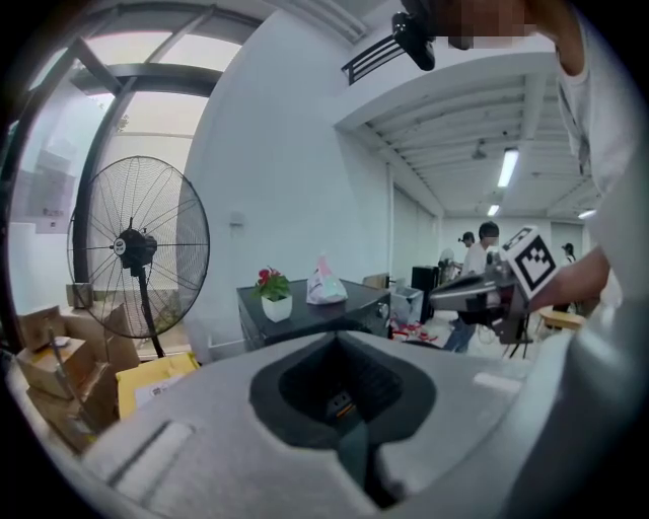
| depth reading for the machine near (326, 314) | 461 mm. |
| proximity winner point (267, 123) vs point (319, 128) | Point (267, 123). |
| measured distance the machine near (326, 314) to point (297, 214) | 892 mm. |
